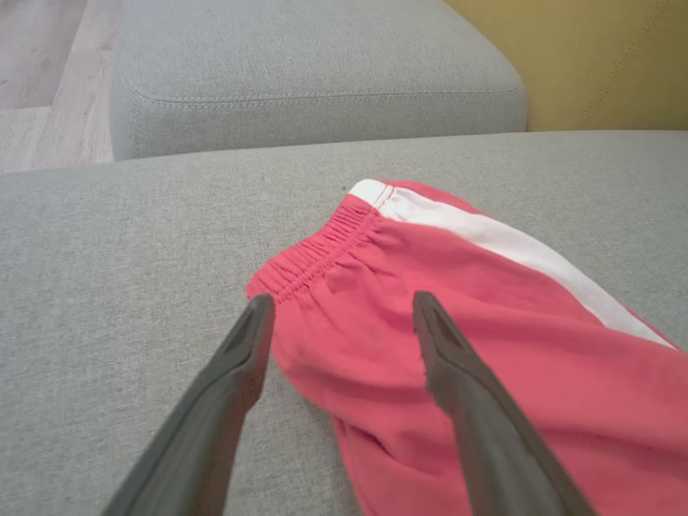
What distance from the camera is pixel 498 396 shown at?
2.67 inches

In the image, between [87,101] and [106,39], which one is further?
[106,39]

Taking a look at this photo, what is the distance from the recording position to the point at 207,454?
61 millimetres

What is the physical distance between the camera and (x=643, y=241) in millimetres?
235

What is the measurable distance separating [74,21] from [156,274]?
152.9cm

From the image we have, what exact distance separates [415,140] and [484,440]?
278mm

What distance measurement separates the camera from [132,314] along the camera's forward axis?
162 mm

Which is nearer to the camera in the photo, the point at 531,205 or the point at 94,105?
the point at 531,205

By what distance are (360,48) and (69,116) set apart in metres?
0.81

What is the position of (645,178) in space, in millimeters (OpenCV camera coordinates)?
(258, -68, 296)

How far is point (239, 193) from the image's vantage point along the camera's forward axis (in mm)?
233

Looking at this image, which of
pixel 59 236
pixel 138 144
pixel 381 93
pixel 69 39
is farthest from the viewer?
pixel 69 39

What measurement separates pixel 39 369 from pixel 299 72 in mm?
370

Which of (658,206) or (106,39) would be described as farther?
(106,39)

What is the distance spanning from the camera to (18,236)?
19.0 centimetres

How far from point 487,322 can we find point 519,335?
0.042 feet

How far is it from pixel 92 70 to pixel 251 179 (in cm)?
110.6

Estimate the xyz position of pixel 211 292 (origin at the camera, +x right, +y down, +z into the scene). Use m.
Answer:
(-0.066, 0.017, 0.174)

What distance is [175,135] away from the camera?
1.205ft

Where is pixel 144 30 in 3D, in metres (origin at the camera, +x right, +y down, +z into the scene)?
(-0.239, -0.273, 0.418)

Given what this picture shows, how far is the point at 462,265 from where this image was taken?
142 mm

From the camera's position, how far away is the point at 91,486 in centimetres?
11.8

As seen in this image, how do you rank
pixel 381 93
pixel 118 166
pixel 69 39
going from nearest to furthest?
1. pixel 118 166
2. pixel 381 93
3. pixel 69 39
